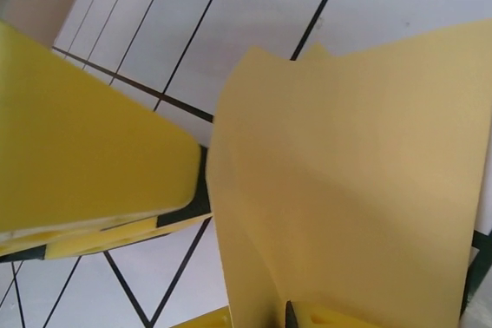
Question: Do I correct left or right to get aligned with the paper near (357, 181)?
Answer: Right

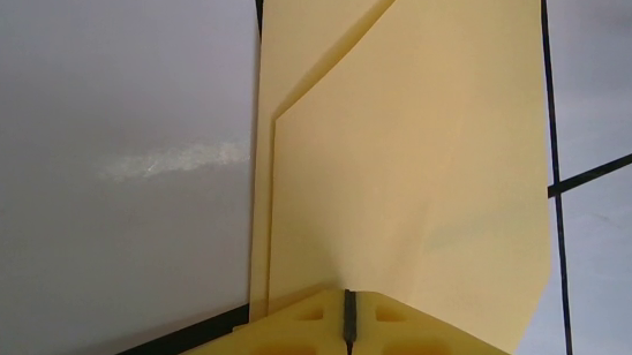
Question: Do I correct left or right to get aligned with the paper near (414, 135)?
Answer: Right

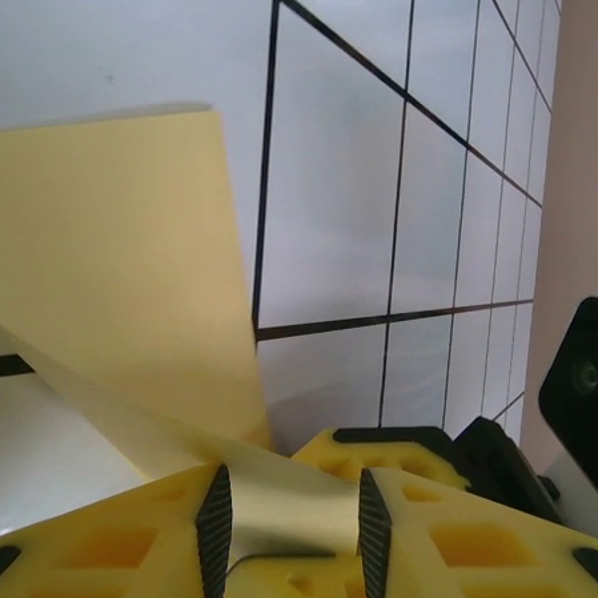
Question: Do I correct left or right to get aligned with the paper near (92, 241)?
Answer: Left

